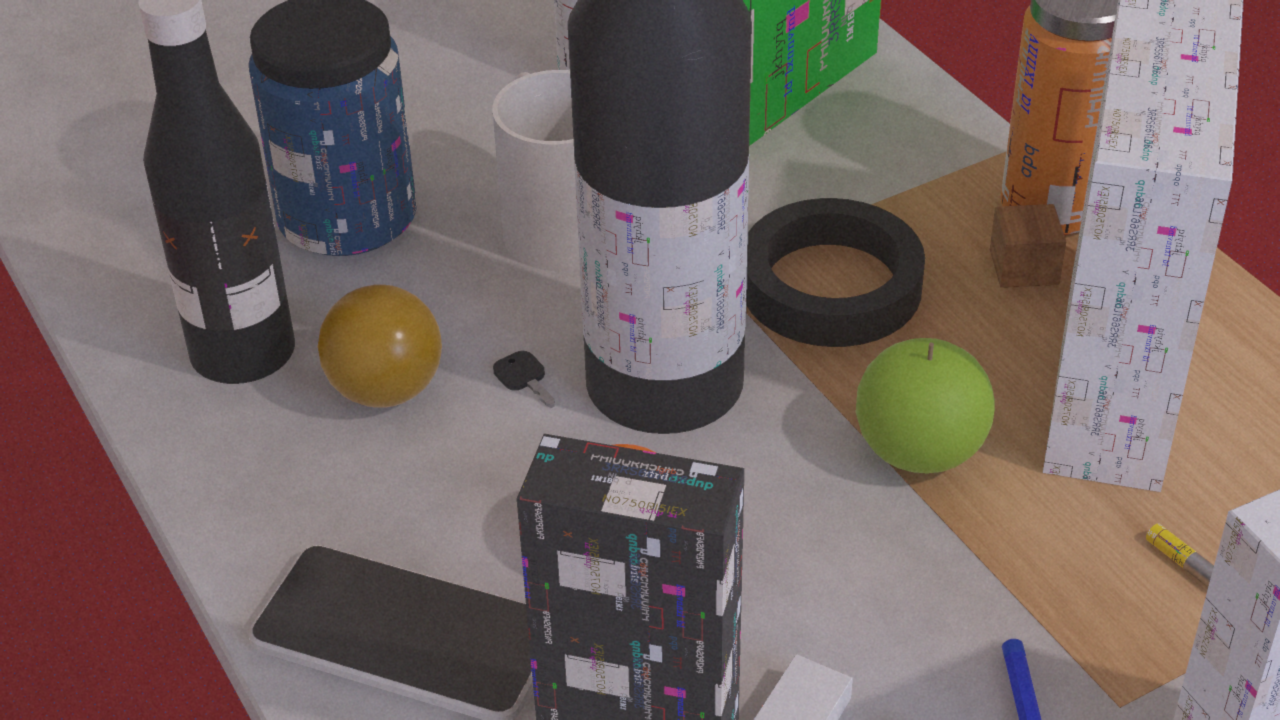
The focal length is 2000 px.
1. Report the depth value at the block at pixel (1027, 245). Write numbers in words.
one hundred fourteen centimetres
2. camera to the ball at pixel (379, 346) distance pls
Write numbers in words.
one hundred five centimetres
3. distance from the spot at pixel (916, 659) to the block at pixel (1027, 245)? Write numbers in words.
twenty-nine centimetres
